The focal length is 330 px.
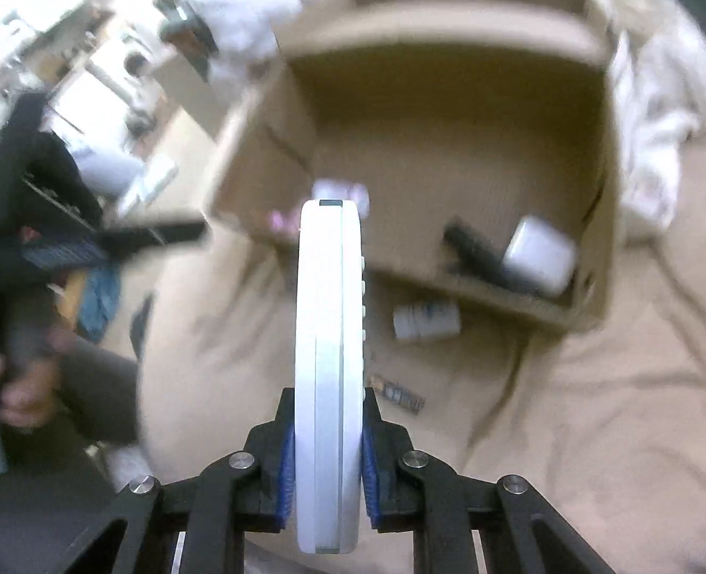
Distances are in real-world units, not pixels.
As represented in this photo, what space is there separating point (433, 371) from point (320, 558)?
169 mm

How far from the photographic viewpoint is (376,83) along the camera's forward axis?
0.267 meters

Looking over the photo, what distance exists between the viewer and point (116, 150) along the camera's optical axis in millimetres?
1489

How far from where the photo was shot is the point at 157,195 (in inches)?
55.45

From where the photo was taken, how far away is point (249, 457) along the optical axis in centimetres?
7.4

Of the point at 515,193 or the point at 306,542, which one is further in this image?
the point at 515,193

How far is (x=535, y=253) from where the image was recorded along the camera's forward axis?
0.212 metres

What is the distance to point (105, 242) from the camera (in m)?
0.116

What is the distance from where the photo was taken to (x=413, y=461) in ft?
0.246

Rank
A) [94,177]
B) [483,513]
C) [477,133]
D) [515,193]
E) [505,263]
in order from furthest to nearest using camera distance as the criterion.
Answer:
[94,177] → [477,133] → [515,193] → [505,263] → [483,513]

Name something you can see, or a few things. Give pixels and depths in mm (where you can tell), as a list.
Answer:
- white remote control [329,372]: 98 mm
- bed [598,399]: 173 mm
- open cardboard box [608,158]

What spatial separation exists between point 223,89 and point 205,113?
20.21 inches

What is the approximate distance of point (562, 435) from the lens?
17.3 cm

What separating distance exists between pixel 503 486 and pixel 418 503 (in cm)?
2.2

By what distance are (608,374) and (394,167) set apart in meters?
0.254

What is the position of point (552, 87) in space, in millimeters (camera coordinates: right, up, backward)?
(153, 154, -179)

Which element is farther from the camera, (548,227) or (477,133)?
(477,133)

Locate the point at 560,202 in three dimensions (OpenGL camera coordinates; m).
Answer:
(0.171, 0.073, -0.224)
